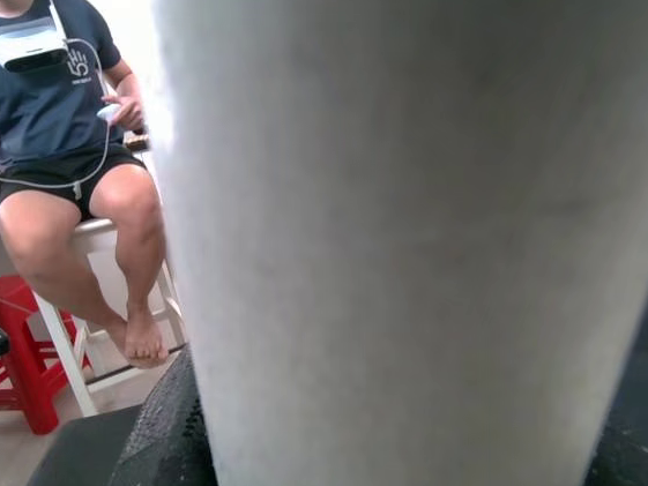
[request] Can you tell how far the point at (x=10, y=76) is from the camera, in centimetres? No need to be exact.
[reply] 107 cm
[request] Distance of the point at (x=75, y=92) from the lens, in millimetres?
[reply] 1128 mm
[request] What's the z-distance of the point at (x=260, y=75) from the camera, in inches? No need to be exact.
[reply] 2 in
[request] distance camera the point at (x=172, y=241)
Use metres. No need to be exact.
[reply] 0.06 m
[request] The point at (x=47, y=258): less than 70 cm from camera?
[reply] no
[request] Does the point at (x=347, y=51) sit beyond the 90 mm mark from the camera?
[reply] no
